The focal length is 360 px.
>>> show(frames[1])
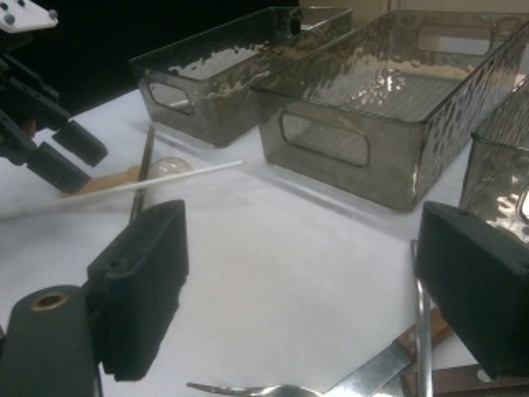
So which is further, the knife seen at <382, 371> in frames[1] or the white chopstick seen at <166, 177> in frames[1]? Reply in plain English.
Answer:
Depth comparison of the knife seen at <382, 371> in frames[1] and the white chopstick seen at <166, 177> in frames[1]: the farther is the white chopstick.
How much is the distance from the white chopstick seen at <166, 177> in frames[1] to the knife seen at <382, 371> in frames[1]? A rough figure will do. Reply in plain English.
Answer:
The actual distance between the white chopstick seen at <166, 177> in frames[1] and the knife seen at <382, 371> in frames[1] is close to 24 cm.
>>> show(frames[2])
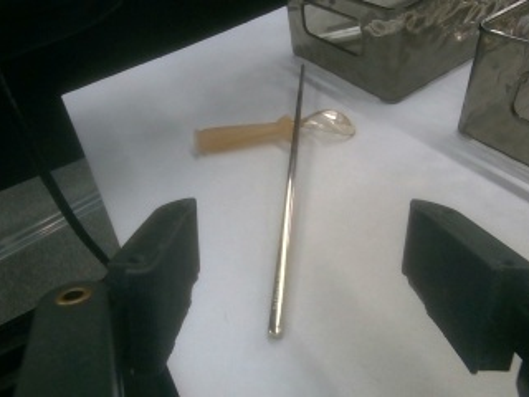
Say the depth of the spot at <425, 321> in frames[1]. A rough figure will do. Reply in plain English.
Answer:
The range from the camera to the spot at <425, 321> in frames[1] is 19 cm.
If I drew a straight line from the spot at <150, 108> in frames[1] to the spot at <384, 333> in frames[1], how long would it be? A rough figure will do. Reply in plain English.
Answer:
The distance of the spot at <150, 108> in frames[1] from the spot at <384, 333> in frames[1] is about 38 cm.
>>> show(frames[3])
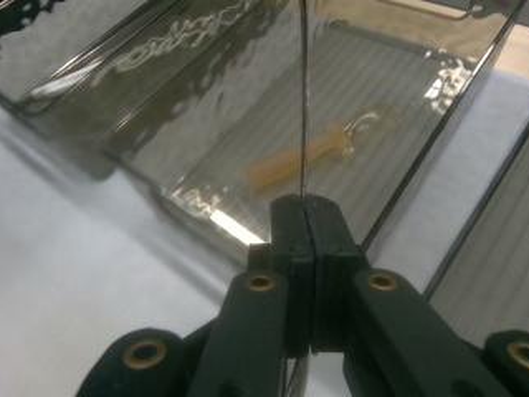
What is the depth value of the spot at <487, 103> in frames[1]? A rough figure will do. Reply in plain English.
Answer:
The camera's distance to the spot at <487, 103> in frames[1] comes out to 32 cm.
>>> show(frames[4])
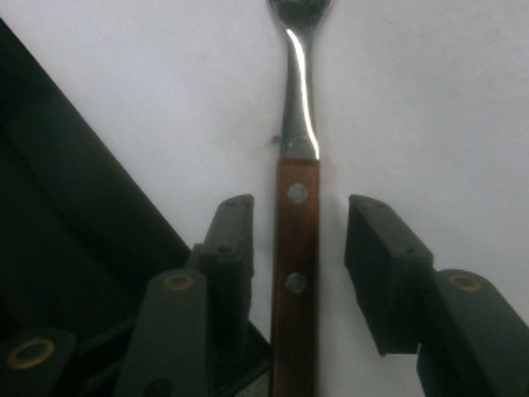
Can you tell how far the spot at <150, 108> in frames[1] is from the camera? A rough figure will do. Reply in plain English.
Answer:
The distance between the lens and the spot at <150, 108> in frames[1] is 45 cm.
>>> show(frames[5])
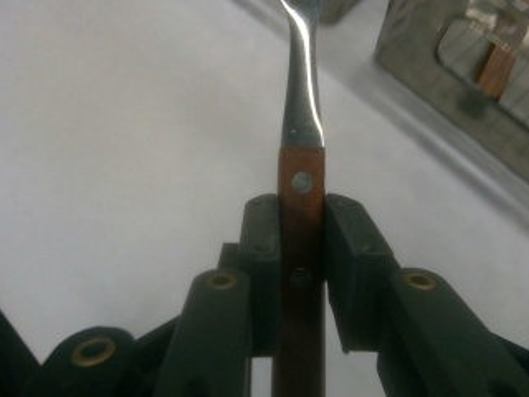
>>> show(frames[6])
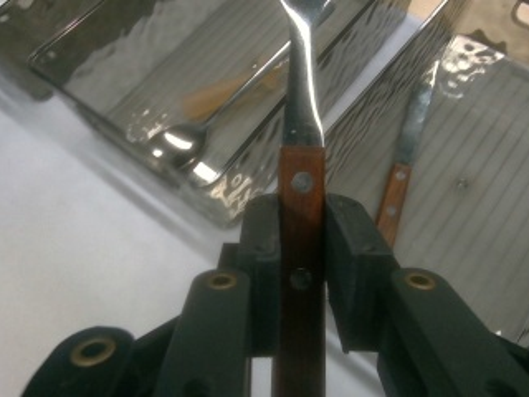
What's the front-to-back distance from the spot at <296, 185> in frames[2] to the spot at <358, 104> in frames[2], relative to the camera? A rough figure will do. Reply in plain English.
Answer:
The camera's distance to the spot at <358, 104> in frames[2] is greater than its distance to the spot at <296, 185> in frames[2] by 5 cm.
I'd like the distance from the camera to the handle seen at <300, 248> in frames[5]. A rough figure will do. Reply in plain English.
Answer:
The distance from the camera to the handle seen at <300, 248> in frames[5] is 9 cm.
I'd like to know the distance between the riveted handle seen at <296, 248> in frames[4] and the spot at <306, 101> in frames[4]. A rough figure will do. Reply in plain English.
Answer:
As the crow flies, the riveted handle seen at <296, 248> in frames[4] to the spot at <306, 101> in frames[4] is 5 cm.
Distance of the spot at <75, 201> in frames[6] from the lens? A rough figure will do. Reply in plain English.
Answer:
Along the camera's viewing axis, the spot at <75, 201> in frames[6] is 27 cm out.
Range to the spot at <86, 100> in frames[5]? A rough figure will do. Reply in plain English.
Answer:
The camera sees the spot at <86, 100> in frames[5] at a depth of 22 cm.
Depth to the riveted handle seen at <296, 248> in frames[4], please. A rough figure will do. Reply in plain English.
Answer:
The riveted handle seen at <296, 248> in frames[4] lies at roughly 10 cm from the camera.
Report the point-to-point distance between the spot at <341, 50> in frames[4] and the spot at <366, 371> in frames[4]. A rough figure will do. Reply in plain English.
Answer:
Measured point to point, the spot at <341, 50> in frames[4] and the spot at <366, 371> in frames[4] are 11 cm apart.
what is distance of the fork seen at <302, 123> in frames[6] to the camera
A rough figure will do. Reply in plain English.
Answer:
The camera sees the fork seen at <302, 123> in frames[6] at a depth of 9 cm.
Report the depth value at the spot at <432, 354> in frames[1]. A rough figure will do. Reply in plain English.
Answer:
From where the picture was taken, the spot at <432, 354> in frames[1] is about 19 cm away.
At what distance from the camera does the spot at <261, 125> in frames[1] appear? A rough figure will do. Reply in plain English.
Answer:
The spot at <261, 125> in frames[1] is at a depth of 33 cm.
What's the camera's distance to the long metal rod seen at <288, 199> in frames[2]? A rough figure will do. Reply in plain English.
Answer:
In camera coordinates, the long metal rod seen at <288, 199> in frames[2] has a depth of 24 cm.
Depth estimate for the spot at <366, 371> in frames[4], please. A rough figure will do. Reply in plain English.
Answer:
From where the picture was taken, the spot at <366, 371> in frames[4] is about 12 cm away.
